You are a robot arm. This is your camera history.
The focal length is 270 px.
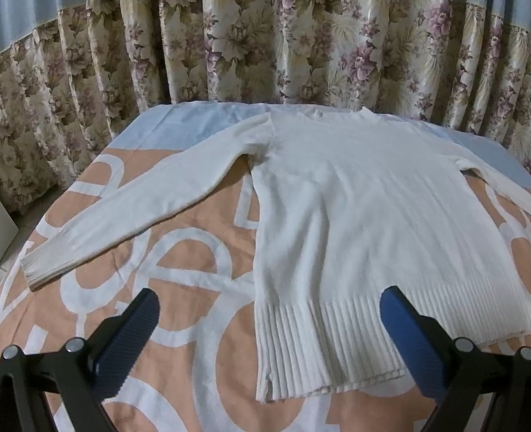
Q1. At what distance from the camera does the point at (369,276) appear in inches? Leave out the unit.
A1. 10.5

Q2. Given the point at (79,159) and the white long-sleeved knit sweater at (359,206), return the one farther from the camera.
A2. point at (79,159)

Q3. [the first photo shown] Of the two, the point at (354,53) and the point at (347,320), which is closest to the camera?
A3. point at (347,320)

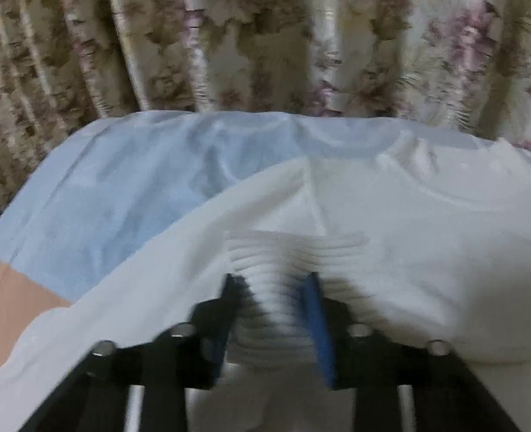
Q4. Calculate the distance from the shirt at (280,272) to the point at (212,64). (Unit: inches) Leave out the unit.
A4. 14.6

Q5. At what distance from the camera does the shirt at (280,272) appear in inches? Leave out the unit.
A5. 5.3

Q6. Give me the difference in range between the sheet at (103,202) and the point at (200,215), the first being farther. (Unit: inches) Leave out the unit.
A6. 1.1

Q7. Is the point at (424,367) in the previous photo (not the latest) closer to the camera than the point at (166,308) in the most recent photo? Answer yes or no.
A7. yes

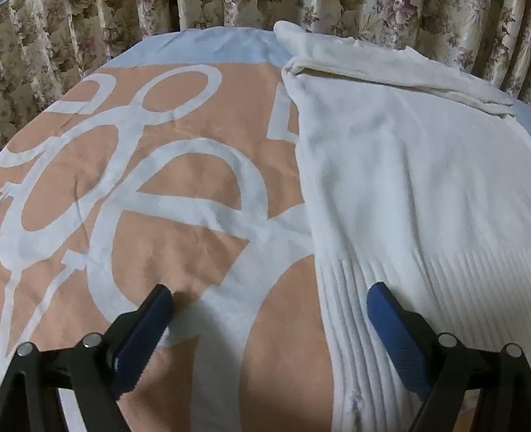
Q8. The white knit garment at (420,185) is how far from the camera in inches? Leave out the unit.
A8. 6.7

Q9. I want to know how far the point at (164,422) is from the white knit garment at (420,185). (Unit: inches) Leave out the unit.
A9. 8.2

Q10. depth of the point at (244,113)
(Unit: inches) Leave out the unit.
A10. 9.0

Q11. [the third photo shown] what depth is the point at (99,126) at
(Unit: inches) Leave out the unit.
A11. 8.8

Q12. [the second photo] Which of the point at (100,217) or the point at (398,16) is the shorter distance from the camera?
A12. point at (100,217)

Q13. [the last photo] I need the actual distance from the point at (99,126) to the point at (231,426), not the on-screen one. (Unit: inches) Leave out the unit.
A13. 10.7

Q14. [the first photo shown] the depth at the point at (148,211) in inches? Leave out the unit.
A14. 13.6

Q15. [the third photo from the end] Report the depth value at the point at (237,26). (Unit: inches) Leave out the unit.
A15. 25.3

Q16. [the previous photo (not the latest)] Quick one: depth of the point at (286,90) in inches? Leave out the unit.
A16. 19.9

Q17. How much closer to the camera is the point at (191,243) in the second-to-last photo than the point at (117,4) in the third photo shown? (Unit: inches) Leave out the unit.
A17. 15.4

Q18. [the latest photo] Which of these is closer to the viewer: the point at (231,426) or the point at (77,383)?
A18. point at (77,383)

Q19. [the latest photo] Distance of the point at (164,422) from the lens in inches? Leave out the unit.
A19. 3.2

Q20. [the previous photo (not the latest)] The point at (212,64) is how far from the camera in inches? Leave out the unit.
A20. 14.6

